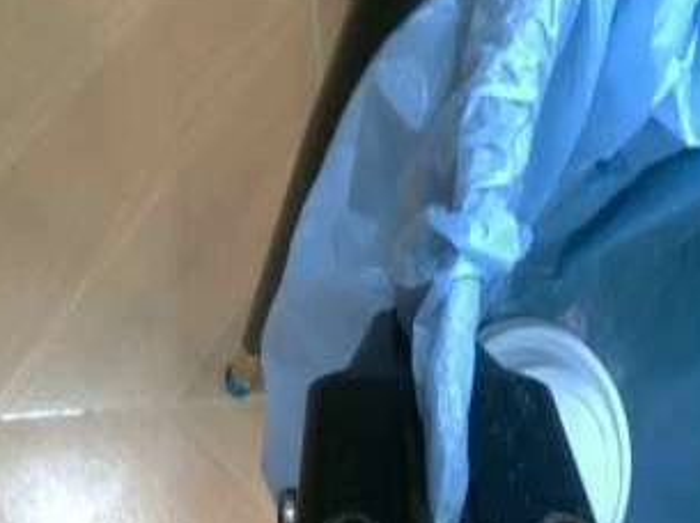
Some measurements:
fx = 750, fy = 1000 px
| depth of point (182, 113) | 0.900 meters |
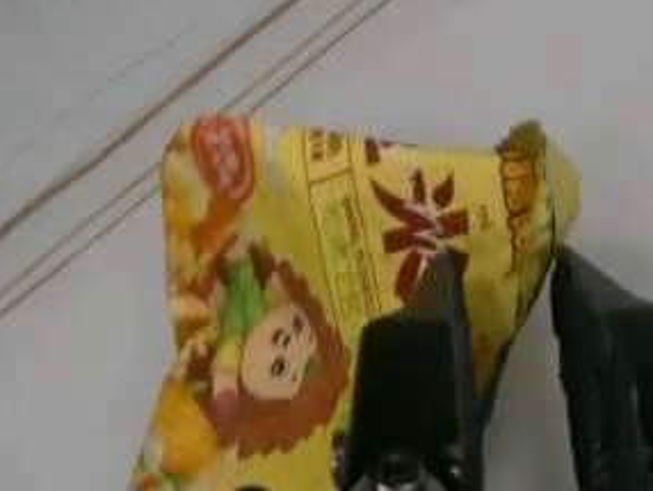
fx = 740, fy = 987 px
| depth of point (76, 154) | 0.275 meters |
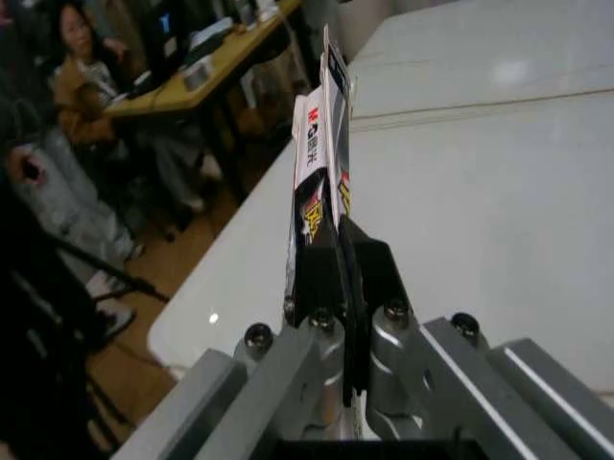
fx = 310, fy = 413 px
| depth of point (434, 287) | 0.298 meters |
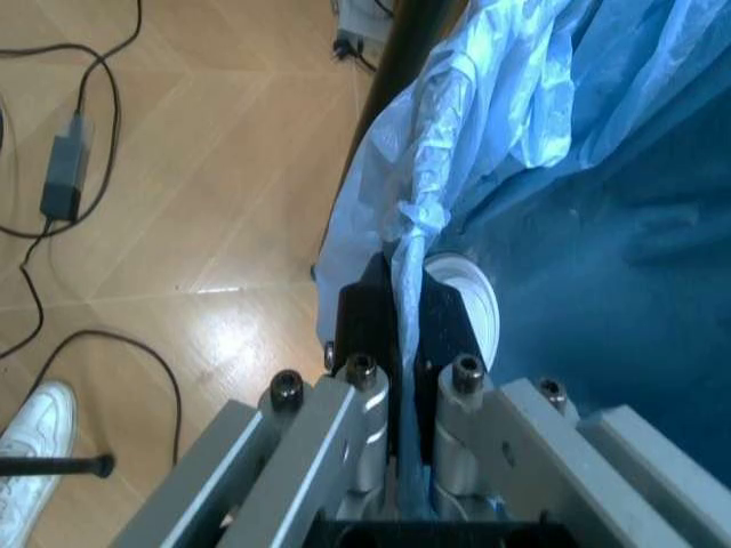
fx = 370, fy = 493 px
| depth of point (45, 359) | 0.682 meters |
